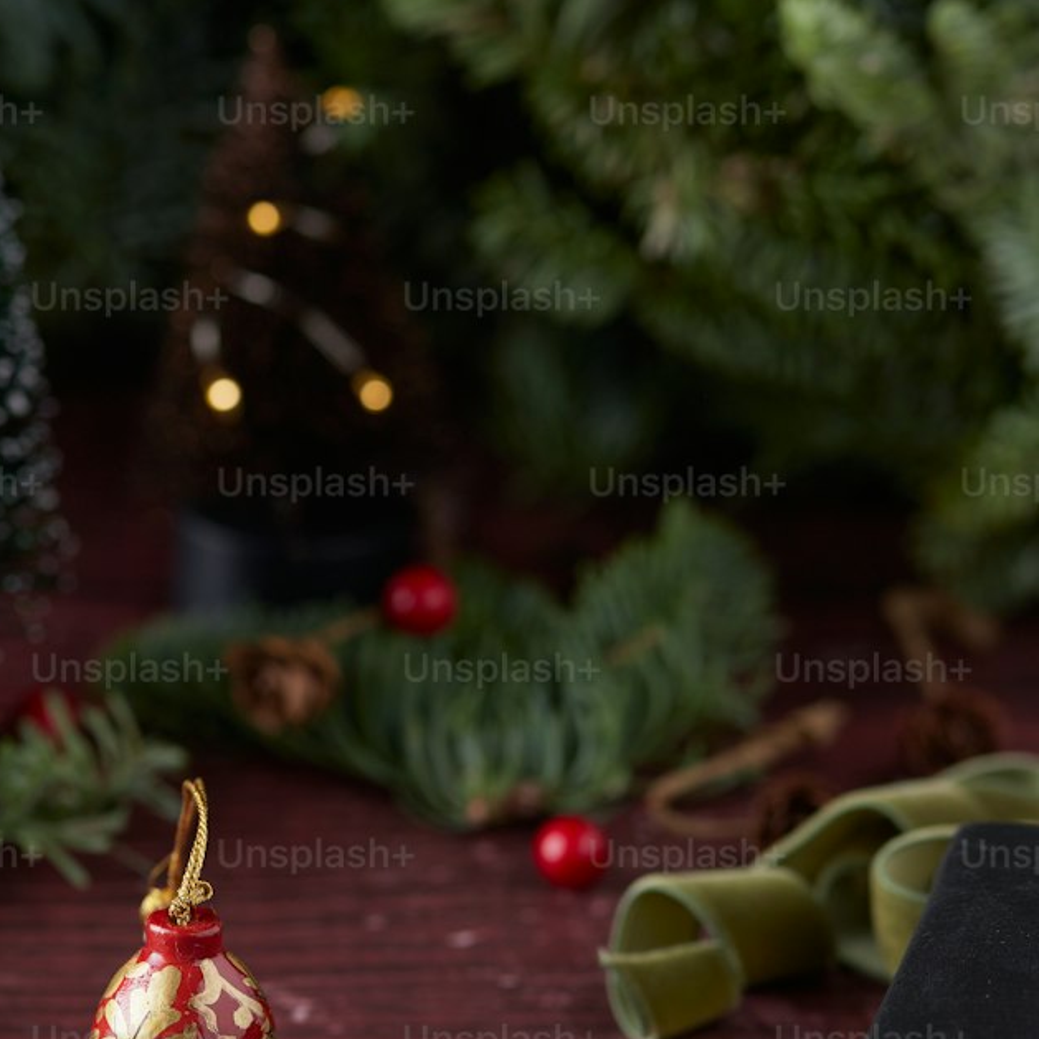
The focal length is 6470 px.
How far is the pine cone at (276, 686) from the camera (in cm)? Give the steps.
Opposite edges: (227, 679), (341, 679)
Actual span ≈ 2.0 cm
Span in the image = 341 − 227 = 114 px
Distance from the camera = focal length × actual span / span in the image = 6470 × 2.0 / 114 = 113.5 cm
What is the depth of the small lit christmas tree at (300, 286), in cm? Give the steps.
Opposite edges: (268, 32), (300, 605)
Actual span ≈ 10.7 cm
Span in the image = √((300 − 268)² + (605 − 32)²) = 574 px
Distance from the camera = focal length × actual span / span in the image = 6470 × 10.7 / 574 = 120.6 cm
